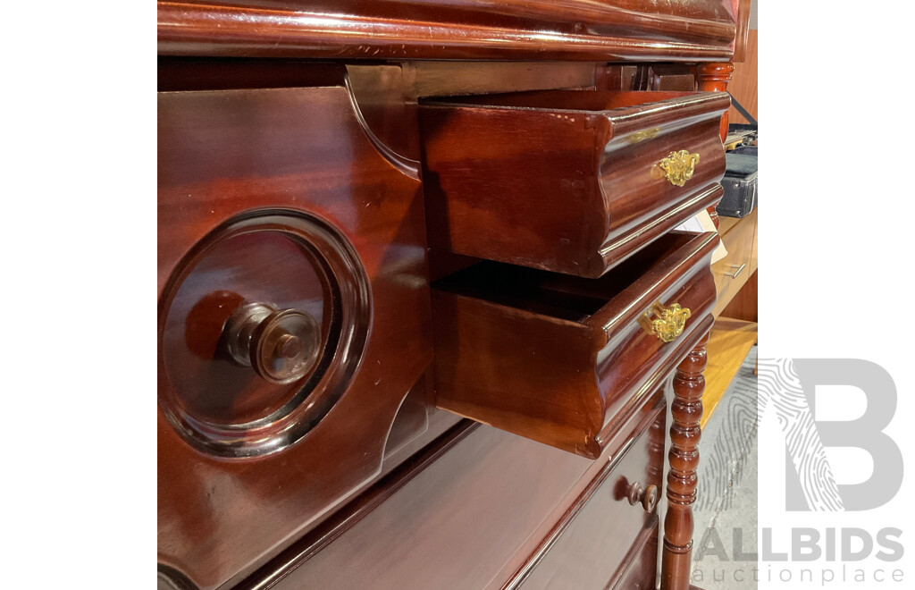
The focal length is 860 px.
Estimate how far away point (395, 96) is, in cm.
74.0
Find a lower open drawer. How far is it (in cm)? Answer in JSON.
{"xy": [569, 340], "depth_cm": 79.7}
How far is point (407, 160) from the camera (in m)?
0.76
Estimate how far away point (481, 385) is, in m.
0.84
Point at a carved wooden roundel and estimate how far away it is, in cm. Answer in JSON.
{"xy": [260, 332], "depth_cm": 63.9}
